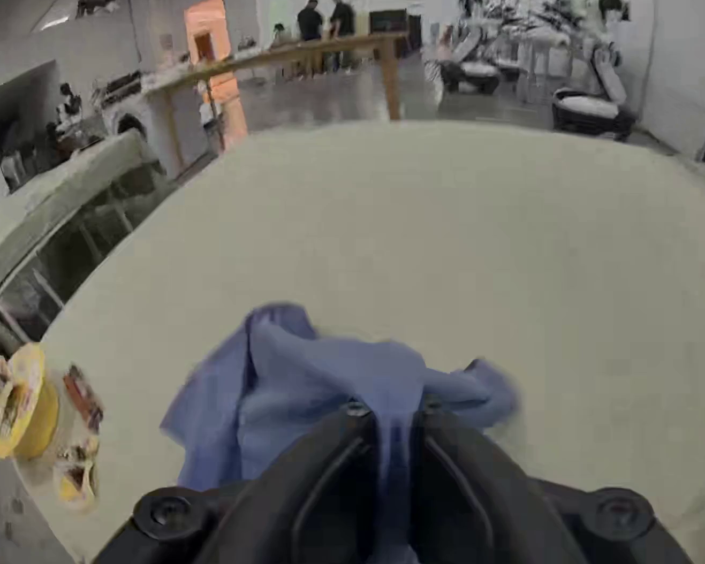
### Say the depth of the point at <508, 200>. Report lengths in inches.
approximately 18.6 in

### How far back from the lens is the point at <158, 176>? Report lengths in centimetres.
approximately 148.7 cm

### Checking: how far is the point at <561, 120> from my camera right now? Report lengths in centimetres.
approximately 177.9 cm

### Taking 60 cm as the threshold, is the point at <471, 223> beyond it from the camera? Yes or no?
no

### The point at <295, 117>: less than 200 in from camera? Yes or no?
yes

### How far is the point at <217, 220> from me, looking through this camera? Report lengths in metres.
approximately 0.571 m

